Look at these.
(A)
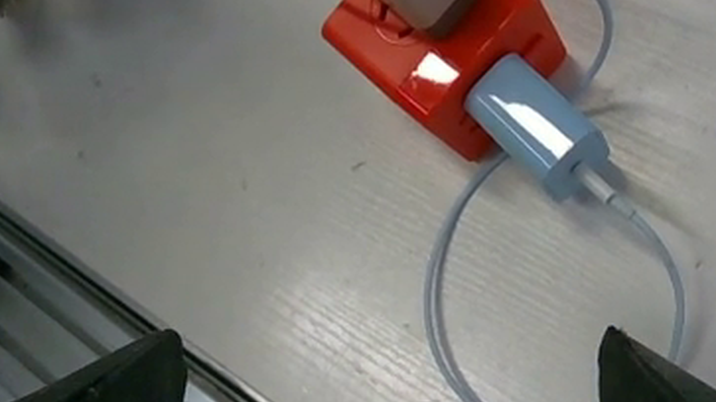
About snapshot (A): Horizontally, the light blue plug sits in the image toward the right.
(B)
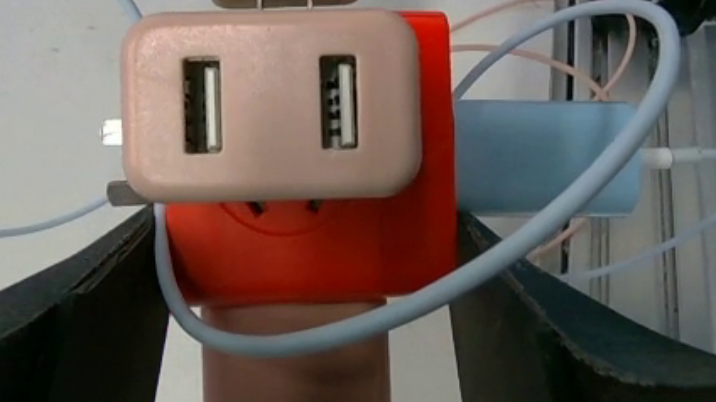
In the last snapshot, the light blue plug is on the right.
